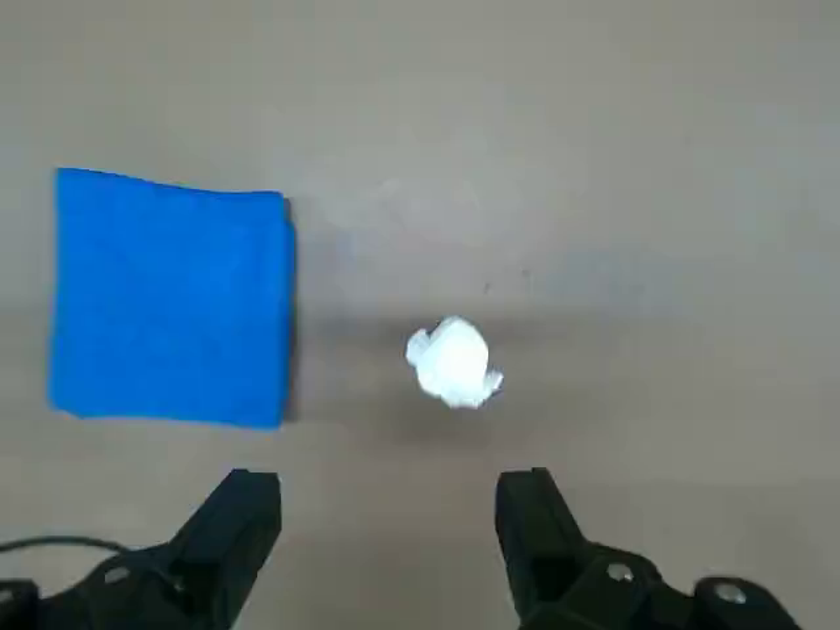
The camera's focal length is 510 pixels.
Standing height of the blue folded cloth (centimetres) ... 3.8
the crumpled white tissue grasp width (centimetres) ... 6.2
